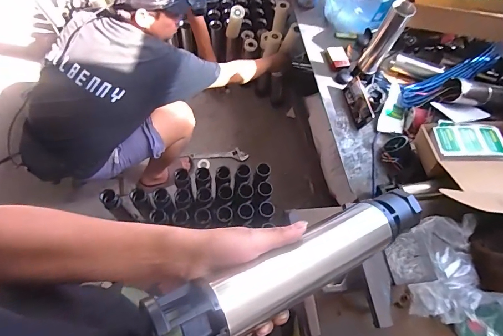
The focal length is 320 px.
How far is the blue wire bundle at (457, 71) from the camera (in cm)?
102.5
